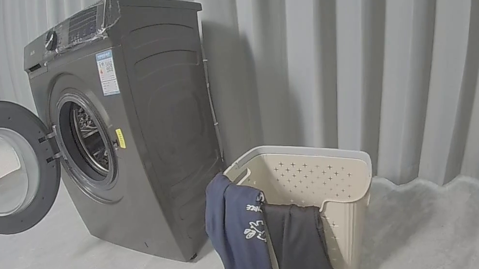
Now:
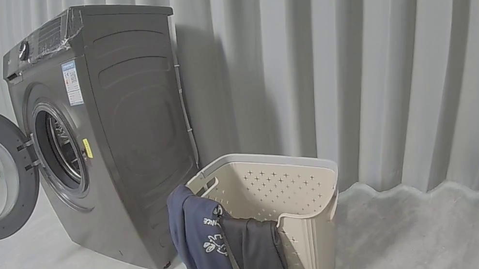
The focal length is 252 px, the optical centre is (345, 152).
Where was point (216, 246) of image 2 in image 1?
[256, 233]
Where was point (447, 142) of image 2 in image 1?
[463, 137]
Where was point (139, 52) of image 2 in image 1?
[171, 45]
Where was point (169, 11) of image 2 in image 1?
[198, 7]
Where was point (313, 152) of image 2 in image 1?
[337, 146]
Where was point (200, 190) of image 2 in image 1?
[235, 180]
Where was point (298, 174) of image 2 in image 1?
[329, 165]
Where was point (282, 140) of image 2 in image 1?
[305, 135]
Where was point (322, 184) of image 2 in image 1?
[353, 174]
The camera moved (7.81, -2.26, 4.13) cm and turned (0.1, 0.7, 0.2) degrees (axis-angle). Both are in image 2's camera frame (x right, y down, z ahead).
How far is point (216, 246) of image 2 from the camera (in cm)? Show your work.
In image 1: (256, 233)
Lens distortion: too large to triangulate
Estimated depth ≈ 51.0 cm
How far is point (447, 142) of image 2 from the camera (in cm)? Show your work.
In image 1: (463, 137)
Lens distortion: too large to triangulate
Estimated depth ≈ 106.6 cm
